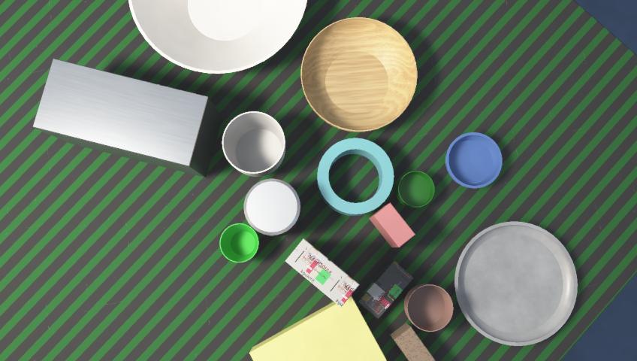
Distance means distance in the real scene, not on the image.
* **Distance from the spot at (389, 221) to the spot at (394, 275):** 10 centimetres
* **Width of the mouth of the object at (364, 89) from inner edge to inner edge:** 16 centimetres
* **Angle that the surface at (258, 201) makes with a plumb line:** 90°
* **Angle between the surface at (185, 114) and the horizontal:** 0°
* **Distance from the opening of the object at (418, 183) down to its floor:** 3 centimetres
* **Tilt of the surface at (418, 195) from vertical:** 90°
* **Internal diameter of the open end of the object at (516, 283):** 17 centimetres
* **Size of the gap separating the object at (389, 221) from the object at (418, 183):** 2 centimetres
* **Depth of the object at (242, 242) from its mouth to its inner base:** 5 centimetres
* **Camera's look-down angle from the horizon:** 84°
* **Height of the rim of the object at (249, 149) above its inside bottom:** 9 centimetres
